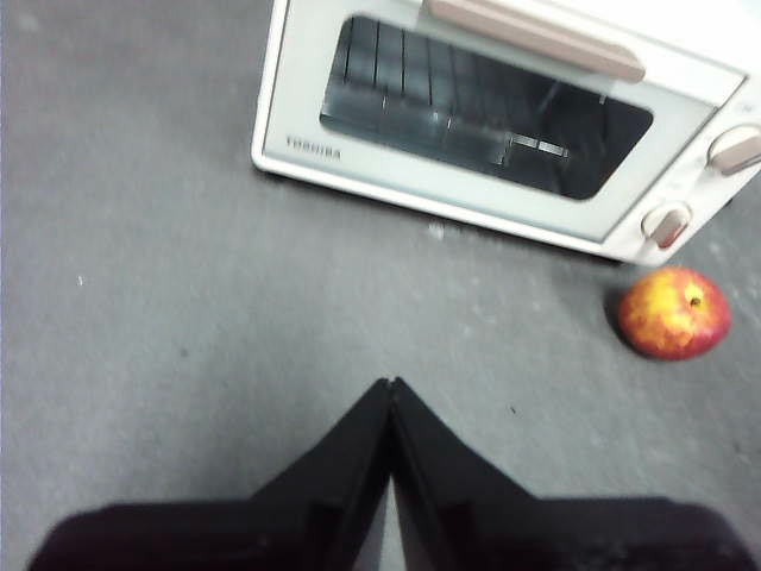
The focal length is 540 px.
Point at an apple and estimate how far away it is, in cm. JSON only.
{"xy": [674, 312], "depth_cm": 41.3}
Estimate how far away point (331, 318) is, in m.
0.372
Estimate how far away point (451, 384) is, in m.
0.369
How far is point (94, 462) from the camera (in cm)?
27.0
